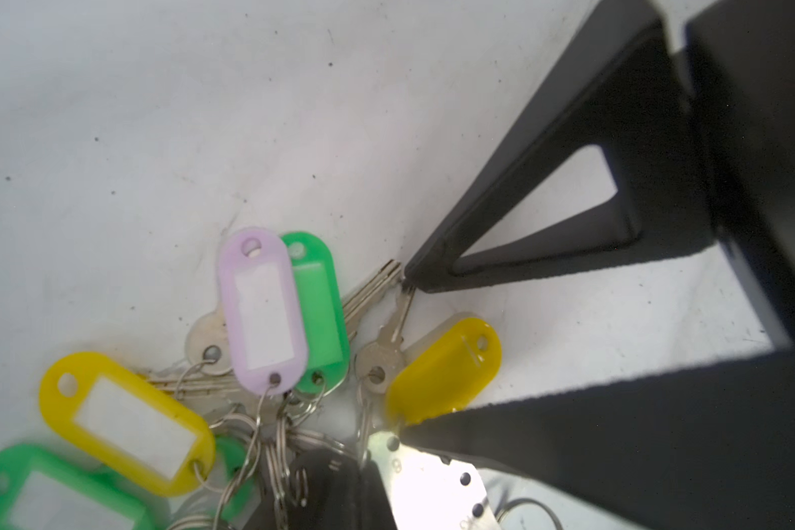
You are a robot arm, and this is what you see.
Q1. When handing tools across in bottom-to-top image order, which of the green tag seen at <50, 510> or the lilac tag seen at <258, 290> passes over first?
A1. The green tag

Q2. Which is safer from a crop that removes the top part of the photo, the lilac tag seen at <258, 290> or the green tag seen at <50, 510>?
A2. The green tag

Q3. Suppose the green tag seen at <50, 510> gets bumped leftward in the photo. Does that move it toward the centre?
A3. No

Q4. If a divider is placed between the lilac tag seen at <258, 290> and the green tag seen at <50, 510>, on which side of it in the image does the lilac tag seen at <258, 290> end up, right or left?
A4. Right

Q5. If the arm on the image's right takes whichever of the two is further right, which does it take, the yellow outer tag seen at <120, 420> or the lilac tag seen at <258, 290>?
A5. The lilac tag

